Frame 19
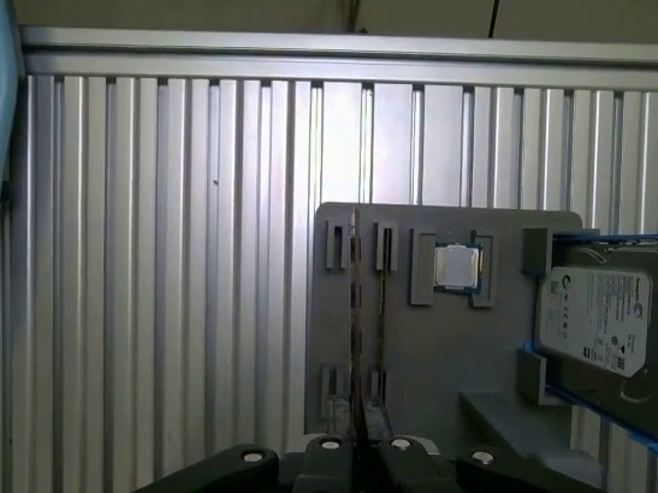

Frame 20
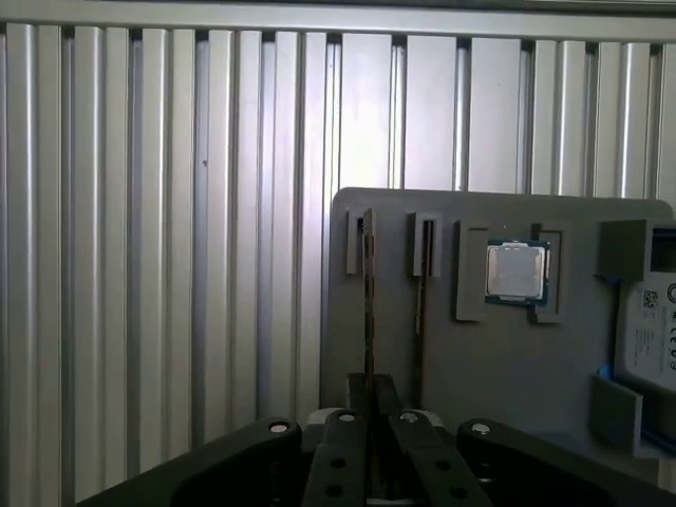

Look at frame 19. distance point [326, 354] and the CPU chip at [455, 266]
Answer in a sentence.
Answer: The CPU chip at [455, 266] lies at a distance from point [326, 354] of about 0.117 m.
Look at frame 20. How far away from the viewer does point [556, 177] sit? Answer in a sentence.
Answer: The distance between the camera and point [556, 177] comes out to 0.253 m.
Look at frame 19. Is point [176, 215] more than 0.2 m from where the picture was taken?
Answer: Yes
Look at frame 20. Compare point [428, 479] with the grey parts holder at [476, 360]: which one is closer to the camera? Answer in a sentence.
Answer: Of point [428, 479] and the grey parts holder at [476, 360], the shallower in depth is point [428, 479].
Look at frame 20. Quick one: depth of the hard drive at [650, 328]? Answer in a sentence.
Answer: Measured from the camera, the hard drive at [650, 328] is 0.220 m away.
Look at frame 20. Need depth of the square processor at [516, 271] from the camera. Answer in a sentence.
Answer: The square processor at [516, 271] is at a depth of 0.238 m.
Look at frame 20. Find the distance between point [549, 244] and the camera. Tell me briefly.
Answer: Looking through the camera, point [549, 244] is about 0.237 m away.
